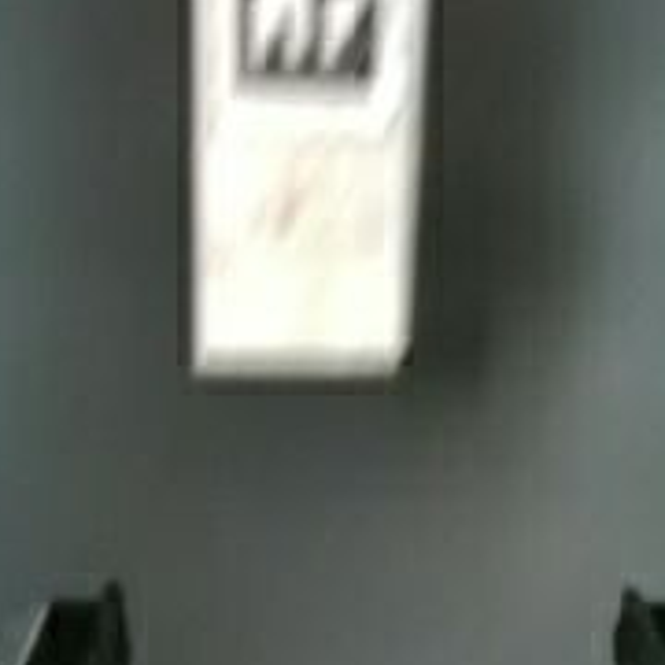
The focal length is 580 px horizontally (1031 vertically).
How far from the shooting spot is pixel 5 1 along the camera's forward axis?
106 millimetres

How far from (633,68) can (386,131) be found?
0.058 meters

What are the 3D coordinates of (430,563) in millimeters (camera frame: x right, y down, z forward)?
(21, 28, 126)

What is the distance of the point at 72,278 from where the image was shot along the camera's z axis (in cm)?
11.4

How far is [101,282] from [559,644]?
0.106m

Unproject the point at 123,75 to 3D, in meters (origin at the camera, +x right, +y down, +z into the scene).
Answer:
(-0.039, -0.027, 0.108)

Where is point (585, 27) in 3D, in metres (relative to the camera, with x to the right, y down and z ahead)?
(0.047, -0.032, 0.109)

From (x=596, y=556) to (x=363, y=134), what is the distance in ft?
0.267

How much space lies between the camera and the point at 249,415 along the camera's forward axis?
0.120 m

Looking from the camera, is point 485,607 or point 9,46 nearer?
point 9,46

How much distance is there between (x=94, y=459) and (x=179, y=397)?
1.9 centimetres

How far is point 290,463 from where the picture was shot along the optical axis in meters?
0.122

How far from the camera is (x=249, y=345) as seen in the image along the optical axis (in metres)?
0.084

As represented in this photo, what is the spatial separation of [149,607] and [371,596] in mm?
48

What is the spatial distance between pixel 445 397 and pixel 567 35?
45mm

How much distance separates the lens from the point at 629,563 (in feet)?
0.416

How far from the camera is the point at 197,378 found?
0.118 meters

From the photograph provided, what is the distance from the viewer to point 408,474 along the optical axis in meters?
0.123

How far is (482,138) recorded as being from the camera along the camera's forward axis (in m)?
0.112
